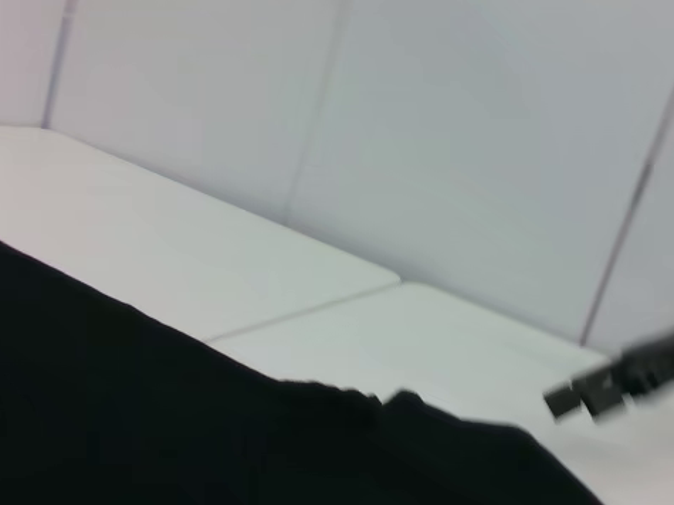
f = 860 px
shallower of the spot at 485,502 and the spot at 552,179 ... the spot at 485,502
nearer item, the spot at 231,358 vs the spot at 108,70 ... the spot at 231,358
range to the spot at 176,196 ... 94.2 cm
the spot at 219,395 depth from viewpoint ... 52.6 cm
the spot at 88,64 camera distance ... 102.5 cm
